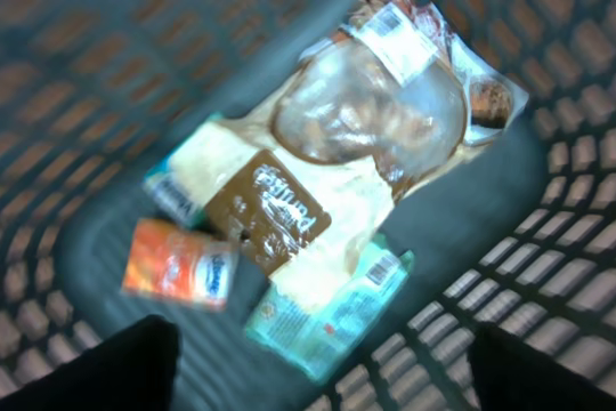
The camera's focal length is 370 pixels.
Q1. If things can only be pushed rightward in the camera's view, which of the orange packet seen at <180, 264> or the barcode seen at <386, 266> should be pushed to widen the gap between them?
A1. The barcode.

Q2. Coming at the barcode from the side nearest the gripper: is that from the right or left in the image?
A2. Left.

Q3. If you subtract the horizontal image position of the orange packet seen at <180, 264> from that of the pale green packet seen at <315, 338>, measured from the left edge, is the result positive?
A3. Yes.

